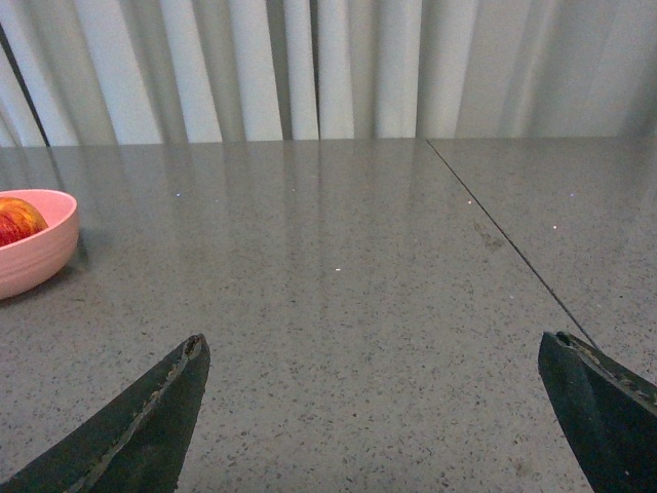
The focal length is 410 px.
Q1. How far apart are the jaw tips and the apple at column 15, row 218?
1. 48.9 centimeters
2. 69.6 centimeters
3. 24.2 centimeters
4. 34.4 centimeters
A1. 4. 34.4 centimeters

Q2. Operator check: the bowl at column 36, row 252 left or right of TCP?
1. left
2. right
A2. 1. left

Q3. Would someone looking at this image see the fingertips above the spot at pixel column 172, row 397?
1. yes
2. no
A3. 1. yes

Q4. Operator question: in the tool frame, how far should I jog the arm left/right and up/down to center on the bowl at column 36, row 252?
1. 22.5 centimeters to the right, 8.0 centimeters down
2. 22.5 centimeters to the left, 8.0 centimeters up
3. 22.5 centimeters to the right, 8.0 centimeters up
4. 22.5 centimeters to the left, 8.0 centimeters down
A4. 4. 22.5 centimeters to the left, 8.0 centimeters down

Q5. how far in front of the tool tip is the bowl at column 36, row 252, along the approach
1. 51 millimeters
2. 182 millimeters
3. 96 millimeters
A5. 2. 182 millimeters

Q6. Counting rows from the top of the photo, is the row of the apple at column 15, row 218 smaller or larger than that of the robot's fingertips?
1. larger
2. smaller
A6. 2. smaller

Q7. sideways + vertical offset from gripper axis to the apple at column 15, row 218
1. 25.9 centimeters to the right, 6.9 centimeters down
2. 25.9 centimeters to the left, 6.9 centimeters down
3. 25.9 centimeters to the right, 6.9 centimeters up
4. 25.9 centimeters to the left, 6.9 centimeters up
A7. 2. 25.9 centimeters to the left, 6.9 centimeters down

